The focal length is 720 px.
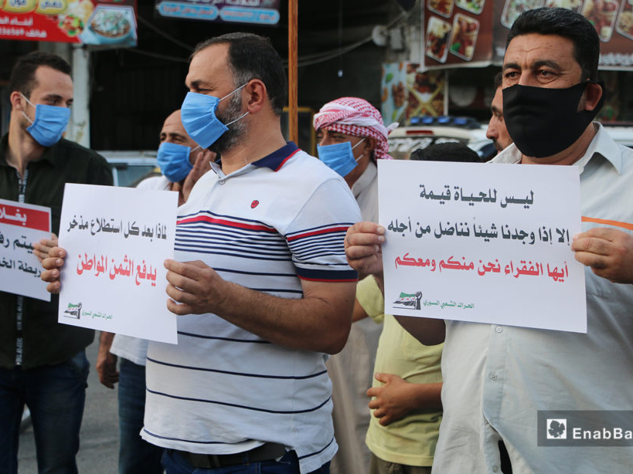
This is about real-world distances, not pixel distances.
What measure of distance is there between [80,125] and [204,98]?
34.2ft

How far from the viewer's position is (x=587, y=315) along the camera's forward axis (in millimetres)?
1714

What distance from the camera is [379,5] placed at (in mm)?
14534

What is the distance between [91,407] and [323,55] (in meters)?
10.4

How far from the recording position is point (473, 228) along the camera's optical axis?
183 cm

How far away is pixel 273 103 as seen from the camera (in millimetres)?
2343

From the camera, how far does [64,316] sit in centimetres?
251

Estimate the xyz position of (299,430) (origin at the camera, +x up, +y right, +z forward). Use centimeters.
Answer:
(-56, -5, 208)

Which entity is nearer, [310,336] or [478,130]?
[310,336]

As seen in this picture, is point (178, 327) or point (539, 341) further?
point (178, 327)

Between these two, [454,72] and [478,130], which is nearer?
[478,130]

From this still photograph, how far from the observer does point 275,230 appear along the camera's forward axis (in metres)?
2.06

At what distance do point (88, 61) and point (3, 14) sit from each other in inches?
70.4

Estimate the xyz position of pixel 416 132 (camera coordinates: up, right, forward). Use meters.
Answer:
(1.14, 1.10, 7.87)

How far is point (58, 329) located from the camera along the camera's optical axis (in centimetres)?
313

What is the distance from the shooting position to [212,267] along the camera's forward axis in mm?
2085

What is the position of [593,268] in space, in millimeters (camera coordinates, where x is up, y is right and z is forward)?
(-70, 617, 1587)

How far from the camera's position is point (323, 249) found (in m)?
2.05

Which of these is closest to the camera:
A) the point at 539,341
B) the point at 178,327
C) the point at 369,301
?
the point at 539,341

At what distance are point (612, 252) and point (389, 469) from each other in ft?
4.66

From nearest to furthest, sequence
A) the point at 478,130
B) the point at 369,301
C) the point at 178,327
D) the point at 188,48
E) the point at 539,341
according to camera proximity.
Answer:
the point at 539,341, the point at 178,327, the point at 369,301, the point at 478,130, the point at 188,48

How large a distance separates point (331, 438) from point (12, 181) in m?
1.92

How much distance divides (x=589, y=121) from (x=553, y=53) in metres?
0.20
